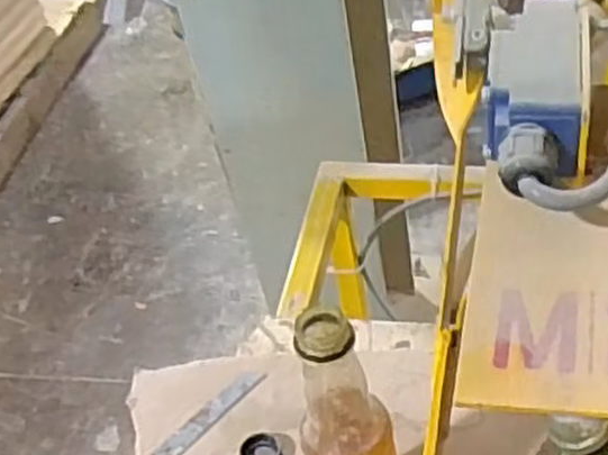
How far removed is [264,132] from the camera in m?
1.144

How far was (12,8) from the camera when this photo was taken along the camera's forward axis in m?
2.356

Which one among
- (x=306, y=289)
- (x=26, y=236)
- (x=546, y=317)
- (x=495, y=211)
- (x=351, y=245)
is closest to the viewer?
(x=546, y=317)

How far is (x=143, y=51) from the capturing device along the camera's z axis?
2563mm

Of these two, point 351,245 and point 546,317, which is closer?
point 546,317

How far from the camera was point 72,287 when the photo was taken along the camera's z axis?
1917 millimetres

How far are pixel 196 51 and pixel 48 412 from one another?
89.4cm

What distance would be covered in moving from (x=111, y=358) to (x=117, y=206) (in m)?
0.453

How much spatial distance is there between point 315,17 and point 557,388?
0.789m

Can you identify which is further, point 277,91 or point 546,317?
point 277,91

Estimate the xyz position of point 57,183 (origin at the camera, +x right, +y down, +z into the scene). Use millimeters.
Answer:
(-577, -99, 2183)

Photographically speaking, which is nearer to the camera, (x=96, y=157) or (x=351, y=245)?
(x=351, y=245)

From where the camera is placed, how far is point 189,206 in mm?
2040

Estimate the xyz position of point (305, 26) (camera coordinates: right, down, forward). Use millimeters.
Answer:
(5, -234, 1037)

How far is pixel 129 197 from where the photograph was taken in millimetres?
2117

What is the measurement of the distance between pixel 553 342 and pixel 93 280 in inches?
66.92

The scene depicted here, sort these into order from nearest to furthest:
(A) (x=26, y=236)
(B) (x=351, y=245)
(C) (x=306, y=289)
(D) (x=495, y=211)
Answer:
(D) (x=495, y=211), (C) (x=306, y=289), (B) (x=351, y=245), (A) (x=26, y=236)

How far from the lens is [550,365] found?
0.997ft

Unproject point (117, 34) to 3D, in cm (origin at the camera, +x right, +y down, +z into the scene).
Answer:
(-52.3, -55.1, 263.8)

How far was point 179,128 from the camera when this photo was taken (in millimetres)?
2256

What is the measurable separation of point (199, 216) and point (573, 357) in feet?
5.703

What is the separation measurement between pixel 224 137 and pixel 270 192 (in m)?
0.093

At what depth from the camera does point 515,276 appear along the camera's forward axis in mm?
336
